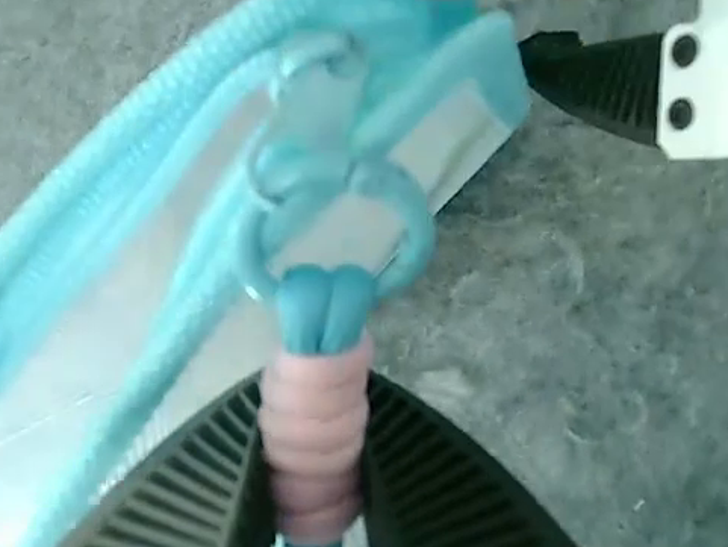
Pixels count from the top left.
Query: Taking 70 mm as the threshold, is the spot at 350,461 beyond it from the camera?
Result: yes
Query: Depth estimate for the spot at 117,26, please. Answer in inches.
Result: approx. 13.0 in
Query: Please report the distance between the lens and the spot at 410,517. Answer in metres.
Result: approx. 0.090 m
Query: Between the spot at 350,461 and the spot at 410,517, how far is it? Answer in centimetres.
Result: approx. 1.8 cm
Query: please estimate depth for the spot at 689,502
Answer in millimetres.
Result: approx. 251 mm
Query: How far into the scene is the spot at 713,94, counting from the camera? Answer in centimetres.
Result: approx. 12.3 cm
